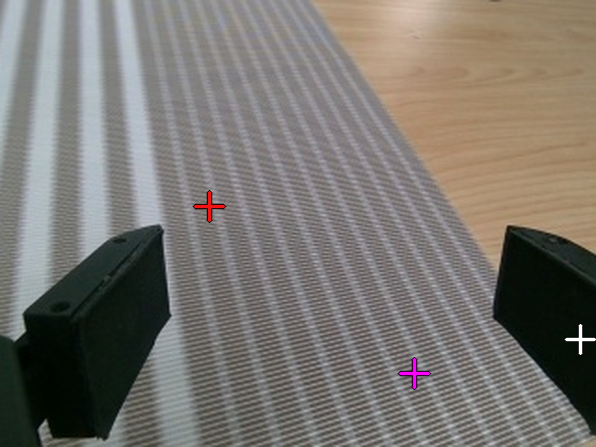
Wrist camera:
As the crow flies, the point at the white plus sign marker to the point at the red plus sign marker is 154 millimeters.
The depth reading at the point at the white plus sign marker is 73 millimeters.
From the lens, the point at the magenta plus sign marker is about 159 millimeters away.
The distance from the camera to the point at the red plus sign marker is 192 millimeters.
